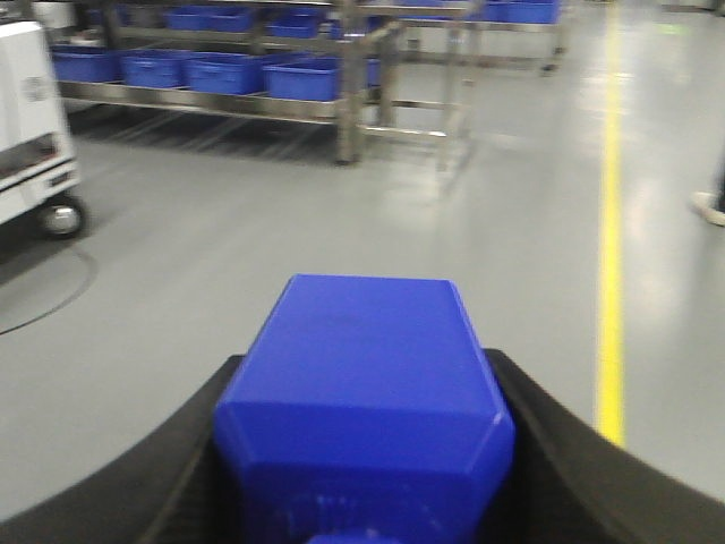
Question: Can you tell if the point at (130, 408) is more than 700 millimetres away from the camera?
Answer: Yes.

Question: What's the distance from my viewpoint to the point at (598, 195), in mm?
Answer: 2635 millimetres.

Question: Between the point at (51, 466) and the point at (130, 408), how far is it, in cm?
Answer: 22.2 centimetres.

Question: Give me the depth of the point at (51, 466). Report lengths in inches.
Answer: 52.6 inches.

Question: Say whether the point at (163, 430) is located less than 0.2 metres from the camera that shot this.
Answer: Yes.

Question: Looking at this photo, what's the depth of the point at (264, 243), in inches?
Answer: 89.9 inches.

